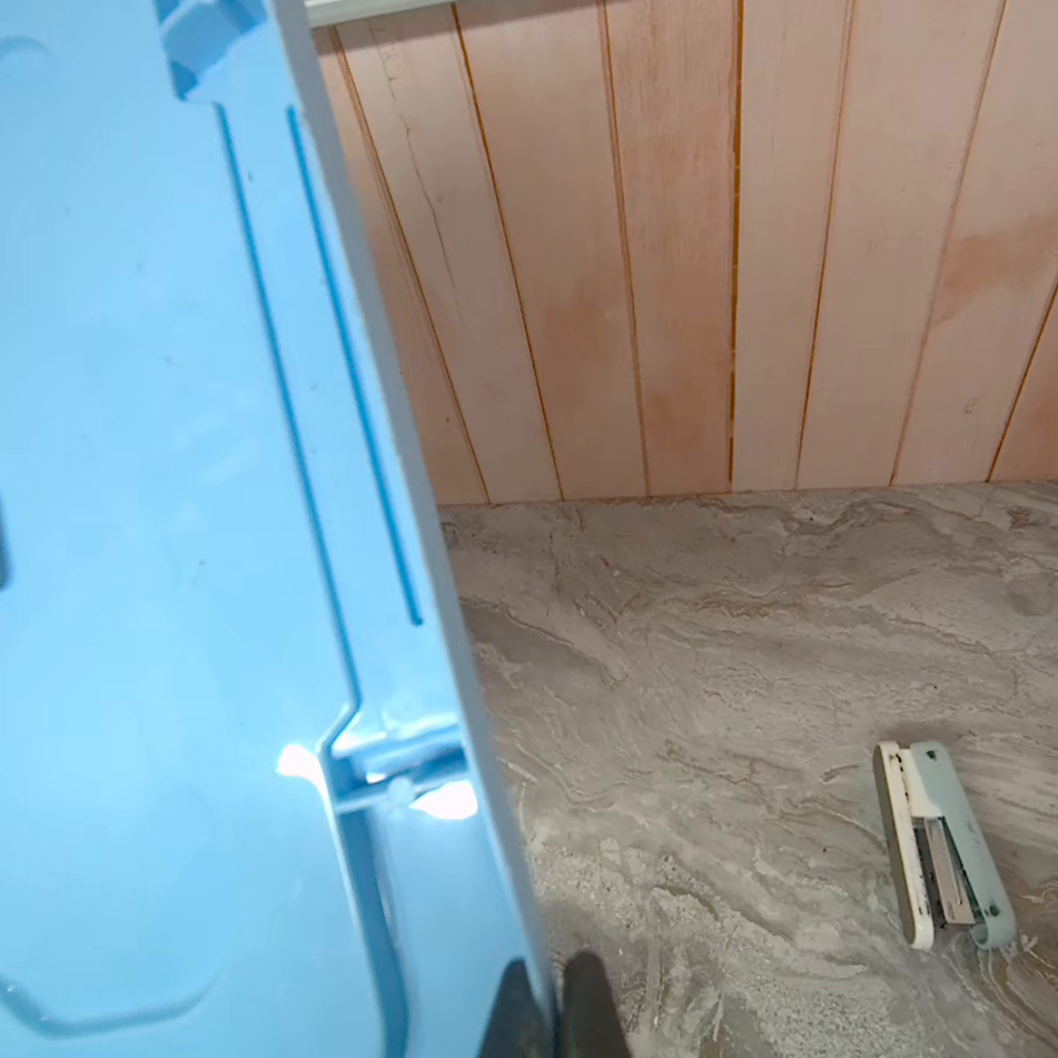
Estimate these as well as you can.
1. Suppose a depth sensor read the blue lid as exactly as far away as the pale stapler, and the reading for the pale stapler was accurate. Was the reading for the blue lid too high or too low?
too high
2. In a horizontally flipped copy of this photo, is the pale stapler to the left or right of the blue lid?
left
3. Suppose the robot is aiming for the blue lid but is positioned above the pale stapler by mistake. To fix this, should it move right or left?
left
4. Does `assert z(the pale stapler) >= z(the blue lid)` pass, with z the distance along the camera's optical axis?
yes
